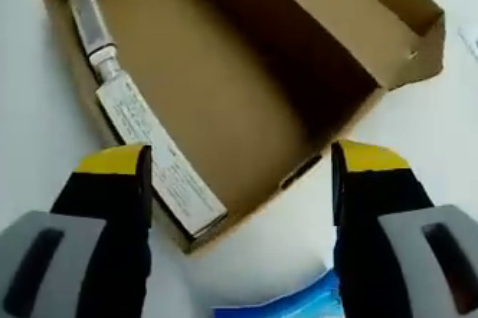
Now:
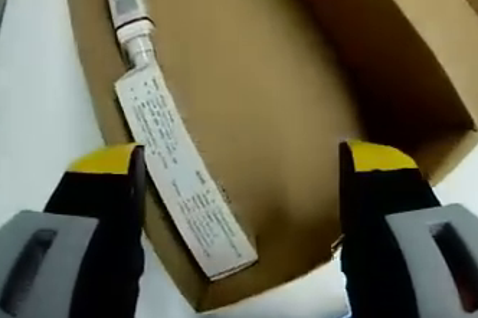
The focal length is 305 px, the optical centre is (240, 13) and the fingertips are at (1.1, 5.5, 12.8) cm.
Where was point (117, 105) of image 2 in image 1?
[100, 108]
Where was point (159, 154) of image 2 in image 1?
[137, 138]
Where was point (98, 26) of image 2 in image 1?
[75, 53]
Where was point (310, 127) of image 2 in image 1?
[250, 109]
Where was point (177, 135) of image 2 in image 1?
[150, 122]
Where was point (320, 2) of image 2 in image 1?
[250, 18]
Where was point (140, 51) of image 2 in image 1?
[110, 70]
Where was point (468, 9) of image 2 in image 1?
[381, 9]
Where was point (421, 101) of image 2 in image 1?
[336, 77]
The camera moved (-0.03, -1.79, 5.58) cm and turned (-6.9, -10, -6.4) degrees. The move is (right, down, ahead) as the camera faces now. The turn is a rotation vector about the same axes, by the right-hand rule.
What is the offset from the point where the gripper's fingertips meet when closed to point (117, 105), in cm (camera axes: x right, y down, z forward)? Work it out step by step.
In image 1: (100, 108)
Lens distortion: significant, but it mostly cancels in the depth
Without the rotation = (100, 108) rotated by (6.9, 10, 6.4) degrees = (156, 53)
Disparity in y = 53 − 105 = -52 px
Pixels from centre = 53 − 13 = 40 px
Depth = (focal length × move down − pixels from centre × move ahead) / disparity = (305 × (-1.79) − 40 × 5.58) / (-52) = (-545.95 − 223.2) / (-52) = -769.15 / (-52) = 14.8 cm
Right of the camera ≈ -6.6 cm
Down from the camera ≈ 5.0 cm
From the fingertips = (right, down, depth) − fingertips = (-6.6, 5.0, 14.8) − (1.1, 5.5, 12.8) = (-7.7, -0.5, 2.0) cm
If I closed now, would that point be between the fingertips? no
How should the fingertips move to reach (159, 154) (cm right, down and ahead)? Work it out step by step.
In image 1: (137, 138)
Lens distortion: significant, but it mostly cancels in the depth
Without the rotation = (137, 138) rotated by (6.9, 10, 6.4) degrees = (186, 84)
Disparity in y = 84 − 154 = -70 px
Pixels from centre = 84 − 13 = 71 px
Depth = (focal length × move down − pixels from centre × move ahead) / disparity = (305 × (-1.79) − 71 × 5.58) / (-70) = (-545.95 − 396.18) / (-70) = -942.13 / (-70) = 13.5 cm
Right of the camera ≈ -4.0 cm
Down from the camera ≈ 7.0 cm
From the fingertips = (right, down, depth) − fingertips = (-4.0, 7.0, 13.5) − (1.1, 5.5, 12.8) = (-5.1, 1.5, 0.7) cm
If I closed now, would that point be between the fingertips? no
